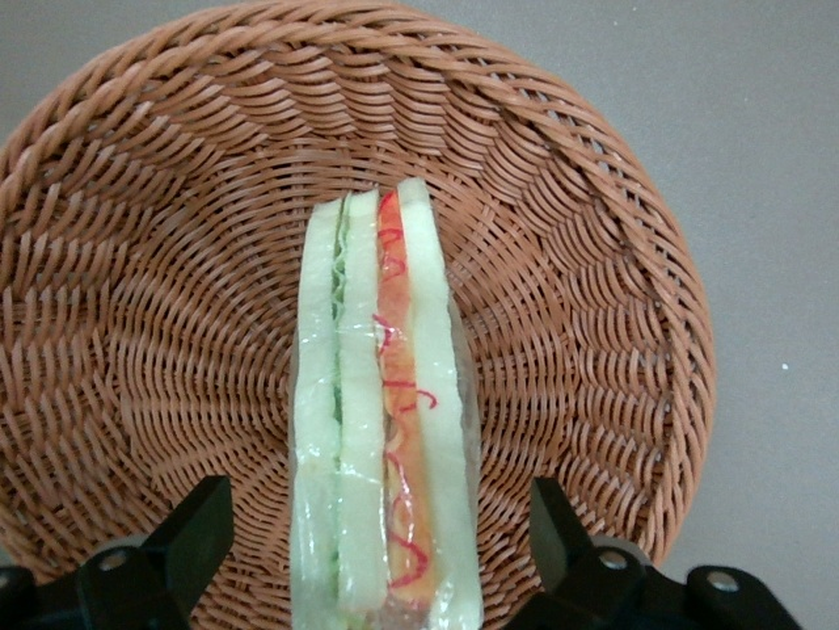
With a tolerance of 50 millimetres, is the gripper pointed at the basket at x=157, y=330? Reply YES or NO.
NO
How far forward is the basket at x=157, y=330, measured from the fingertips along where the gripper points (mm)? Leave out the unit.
72
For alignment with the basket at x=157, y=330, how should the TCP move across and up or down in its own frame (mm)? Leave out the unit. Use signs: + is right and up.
(-107, 37)
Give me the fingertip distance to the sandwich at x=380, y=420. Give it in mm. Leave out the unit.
31
